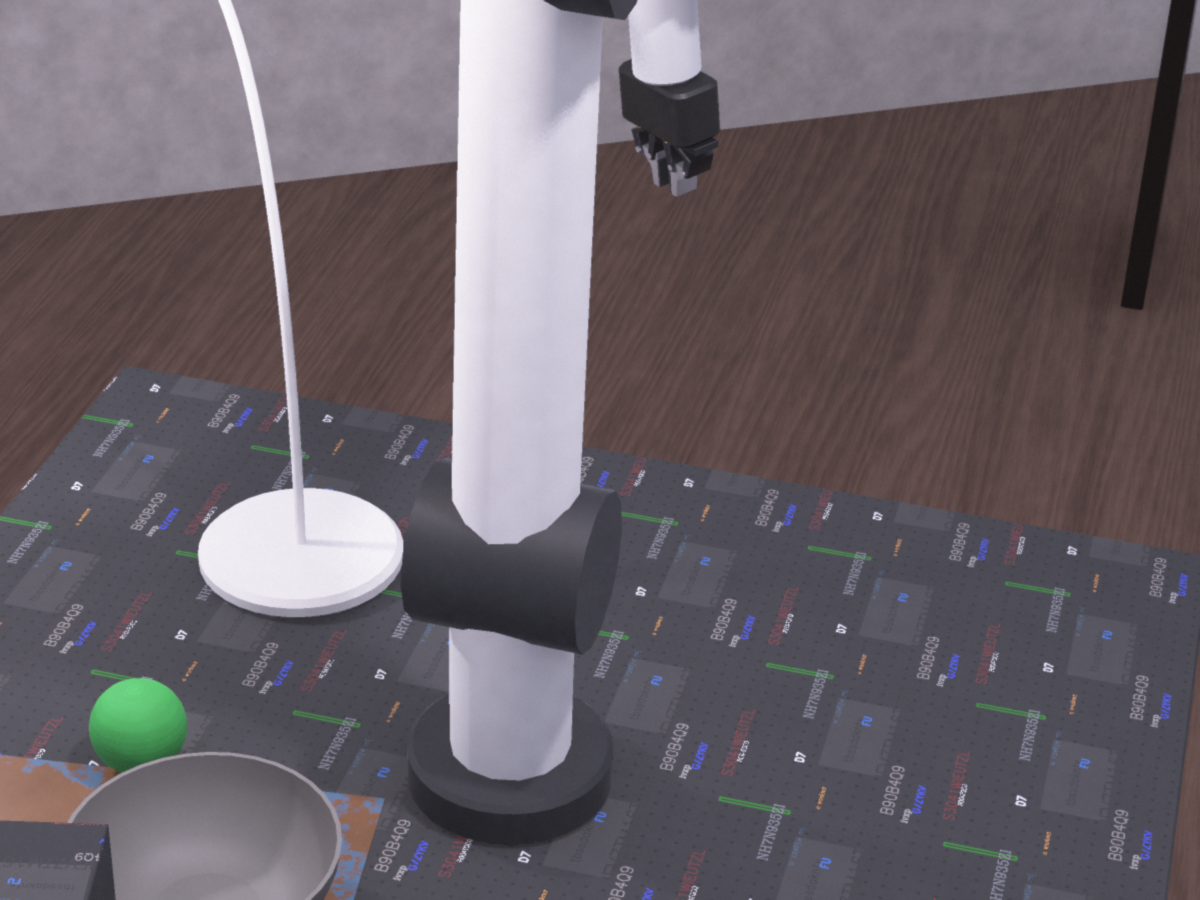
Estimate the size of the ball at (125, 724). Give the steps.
Real size ≈ 6.4 cm
Opposite edges: (90, 736), (182, 707)
Apparent size = √((182 − 90)² + (736 − 707)²) = 96 px
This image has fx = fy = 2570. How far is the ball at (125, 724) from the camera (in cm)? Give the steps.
Distance from the camera = focal length × real size ÷ apparent size = 2570 × 6.4 ÷ 96 = 171.3 cm
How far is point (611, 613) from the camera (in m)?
1.956
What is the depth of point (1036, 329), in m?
3.996
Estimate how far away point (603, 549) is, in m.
1.673
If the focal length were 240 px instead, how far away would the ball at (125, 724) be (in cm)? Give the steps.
Distance from the camera = focal length × real size ÷ apparent size = 240 × 6.4 ÷ 96 = 16.0 cm
